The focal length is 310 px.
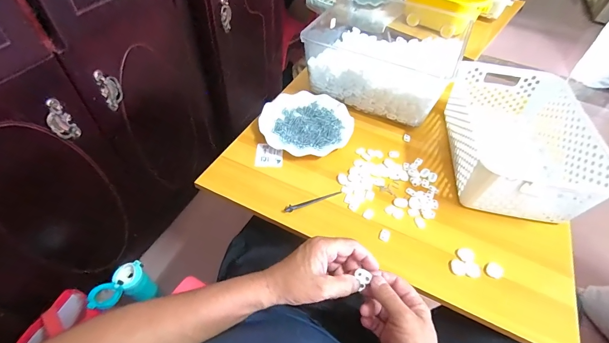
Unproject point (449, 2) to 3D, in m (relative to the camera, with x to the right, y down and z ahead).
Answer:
(0.415, -0.481, 0.874)

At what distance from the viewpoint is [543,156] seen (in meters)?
0.574

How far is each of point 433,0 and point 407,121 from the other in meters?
0.507

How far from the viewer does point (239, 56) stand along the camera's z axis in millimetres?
955

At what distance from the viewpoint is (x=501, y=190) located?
462mm

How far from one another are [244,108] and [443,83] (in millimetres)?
716

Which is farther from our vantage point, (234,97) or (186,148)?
(234,97)

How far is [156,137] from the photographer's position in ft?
2.666

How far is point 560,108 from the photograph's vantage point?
56.6cm

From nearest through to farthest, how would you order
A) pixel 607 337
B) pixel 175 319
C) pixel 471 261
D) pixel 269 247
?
pixel 175 319, pixel 471 261, pixel 269 247, pixel 607 337

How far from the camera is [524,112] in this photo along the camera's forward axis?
65.0 cm

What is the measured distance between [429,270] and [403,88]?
13.12 inches

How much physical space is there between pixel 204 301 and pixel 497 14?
1167 millimetres

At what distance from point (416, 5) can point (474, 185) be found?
690 millimetres

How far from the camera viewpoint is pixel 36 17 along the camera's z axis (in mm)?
479

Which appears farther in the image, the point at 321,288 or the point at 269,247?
the point at 269,247

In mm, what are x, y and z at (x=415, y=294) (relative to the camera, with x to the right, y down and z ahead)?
(138, 152, 385)

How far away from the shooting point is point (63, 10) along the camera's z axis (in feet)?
1.650

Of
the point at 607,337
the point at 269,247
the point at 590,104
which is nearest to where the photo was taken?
the point at 269,247

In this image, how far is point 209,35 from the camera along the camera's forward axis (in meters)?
0.810

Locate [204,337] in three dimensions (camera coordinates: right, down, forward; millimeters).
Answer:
(-109, 181, 341)

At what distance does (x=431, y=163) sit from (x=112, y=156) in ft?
2.309

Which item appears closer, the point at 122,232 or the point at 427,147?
the point at 427,147
